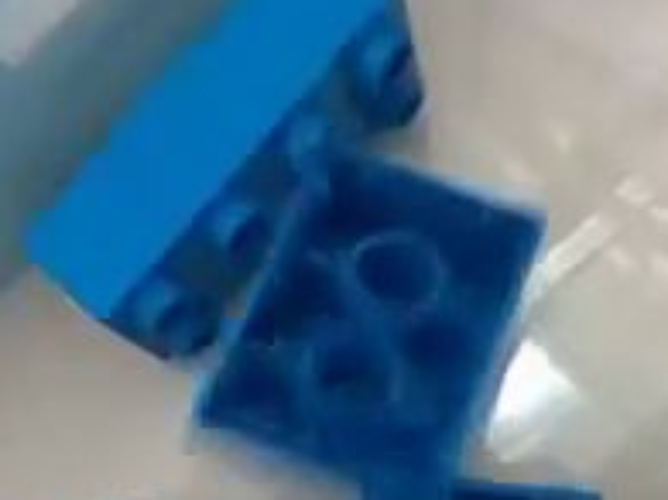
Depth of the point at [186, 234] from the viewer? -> The point at [186, 234] sits about 156 mm away.
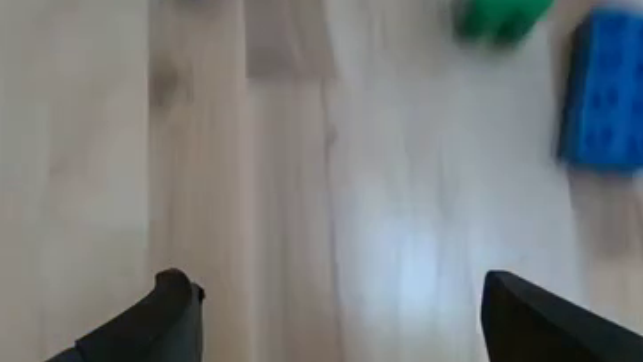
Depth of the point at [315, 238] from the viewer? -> The point at [315, 238] sits about 238 mm away.
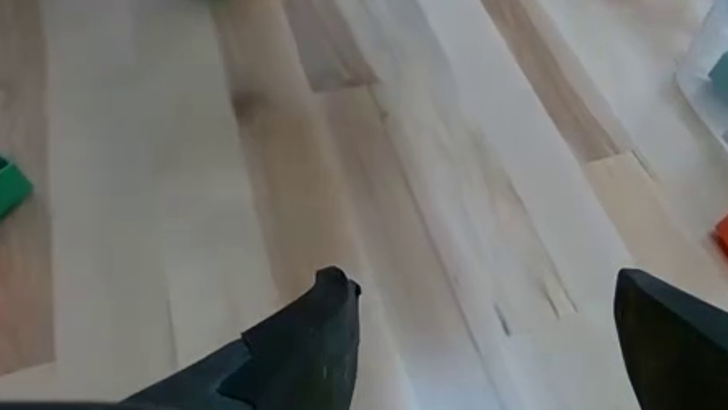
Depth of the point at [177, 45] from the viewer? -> The point at [177, 45] sits about 325 mm away.
